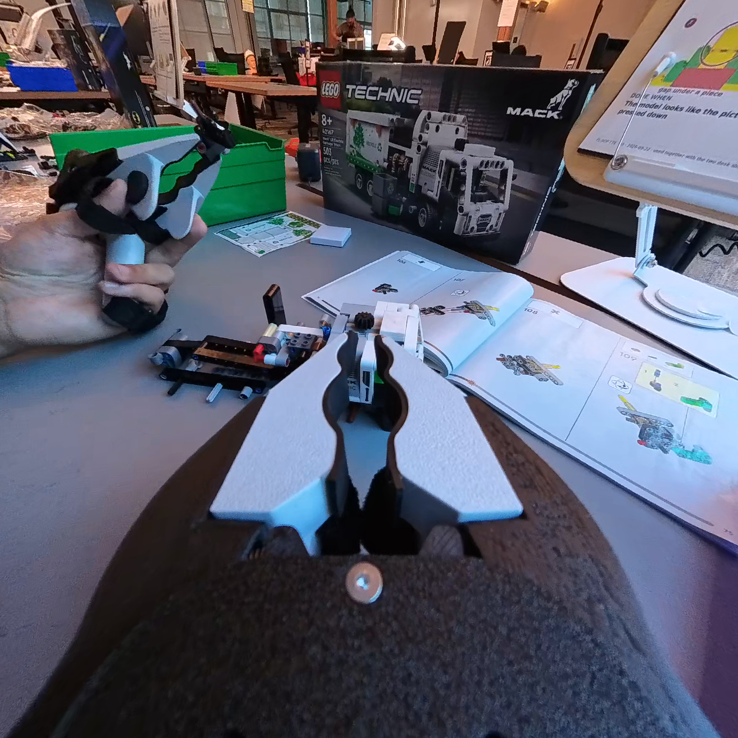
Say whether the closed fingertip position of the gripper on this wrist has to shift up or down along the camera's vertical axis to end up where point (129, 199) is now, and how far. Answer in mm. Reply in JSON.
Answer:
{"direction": "up", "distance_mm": 119}

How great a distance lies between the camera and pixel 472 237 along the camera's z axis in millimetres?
435

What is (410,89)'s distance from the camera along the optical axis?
0.383 metres

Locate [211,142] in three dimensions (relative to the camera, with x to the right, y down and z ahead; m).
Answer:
(-0.129, -0.185, 0.252)

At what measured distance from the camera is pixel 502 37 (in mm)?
4930

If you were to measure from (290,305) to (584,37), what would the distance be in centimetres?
704.4

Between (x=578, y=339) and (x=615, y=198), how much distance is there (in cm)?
108.9

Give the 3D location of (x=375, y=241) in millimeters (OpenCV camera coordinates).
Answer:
(10, -192, 465)

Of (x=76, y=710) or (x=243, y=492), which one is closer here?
(x=76, y=710)

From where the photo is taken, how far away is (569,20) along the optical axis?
14.989 feet

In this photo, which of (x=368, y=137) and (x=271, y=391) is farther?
(x=368, y=137)

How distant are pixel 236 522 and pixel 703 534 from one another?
0.256 m

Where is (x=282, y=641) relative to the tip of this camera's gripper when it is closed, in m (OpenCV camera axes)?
(-0.011, 0.053, -0.109)

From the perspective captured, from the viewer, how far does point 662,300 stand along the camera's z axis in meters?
0.344

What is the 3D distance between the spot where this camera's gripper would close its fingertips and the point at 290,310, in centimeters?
20.2

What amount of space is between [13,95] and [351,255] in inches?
105.06

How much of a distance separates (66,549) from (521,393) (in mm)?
305

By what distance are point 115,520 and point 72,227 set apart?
8.87 inches

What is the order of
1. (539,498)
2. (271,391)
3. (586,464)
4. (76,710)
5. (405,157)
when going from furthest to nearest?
(405,157) > (586,464) > (271,391) > (539,498) > (76,710)

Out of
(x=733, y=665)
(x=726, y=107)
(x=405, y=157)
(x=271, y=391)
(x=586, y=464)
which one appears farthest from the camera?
(x=405, y=157)

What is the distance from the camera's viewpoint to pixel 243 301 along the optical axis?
1.109 ft

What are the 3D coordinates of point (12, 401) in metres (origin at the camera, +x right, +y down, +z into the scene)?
(-0.268, 0.024, 0.233)

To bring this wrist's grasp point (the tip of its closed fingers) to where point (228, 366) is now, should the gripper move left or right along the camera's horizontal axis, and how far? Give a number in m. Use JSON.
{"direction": "left", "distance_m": 0.109}

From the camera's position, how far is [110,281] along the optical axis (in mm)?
246

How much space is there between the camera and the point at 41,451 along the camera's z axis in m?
0.205

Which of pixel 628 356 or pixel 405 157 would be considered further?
pixel 405 157

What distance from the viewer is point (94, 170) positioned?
0.245 meters
